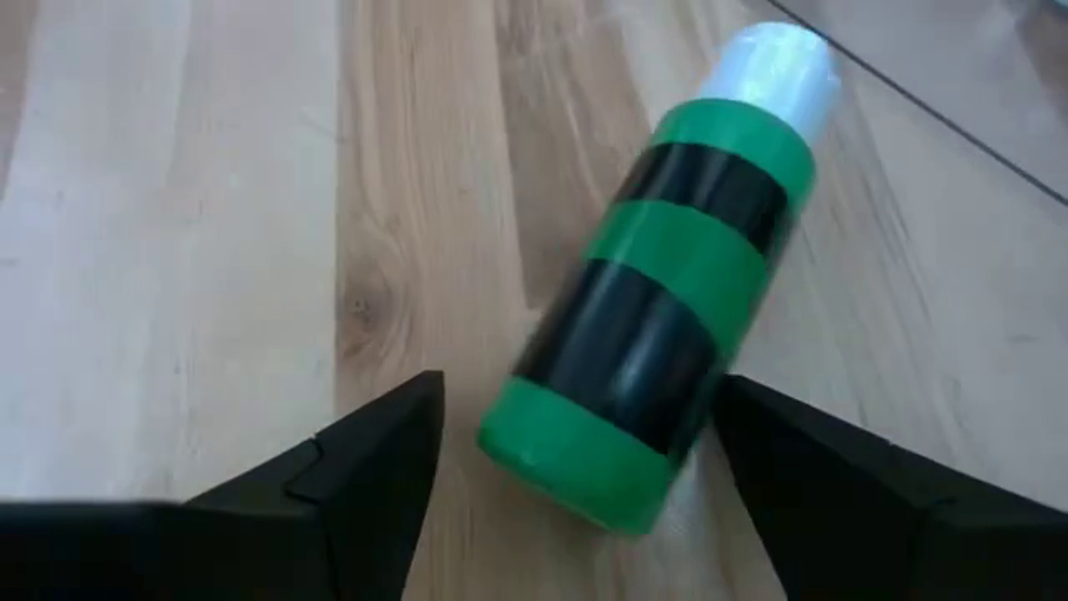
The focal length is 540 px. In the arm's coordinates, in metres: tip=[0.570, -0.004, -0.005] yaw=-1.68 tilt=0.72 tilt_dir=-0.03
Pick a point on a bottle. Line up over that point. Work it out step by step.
Bottle: at (594, 418)
Going straight down, the gripper lands at: (588, 394)
Gap right in the image ≈ 0.001 m
Gap up in the image ≈ -0.008 m
Image right, in the arm's axes = (cos(yaw), sin(yaw)) = (cos(-1.68), sin(-1.68)) = (-0.109, -0.994)
Image up, in the arm's axes = (-sin(yaw), cos(yaw)) = (0.994, -0.109)
Move = gap right * image right + gap up * image up = 0.001 * (-0.109, -0.994) + (-0.008) * (0.994, -0.109) = (-0.008, 0.000) m
Target = tip + move = (0.570, -0.004) + (-0.008, 0.000) = (0.562, -0.004) m
Length of the move = sqrt((-0.008)^2 + 0.000^2) = 0.008 m
Lined up before moving (within 0.02 m)? 0.008 < 0.02, so yes
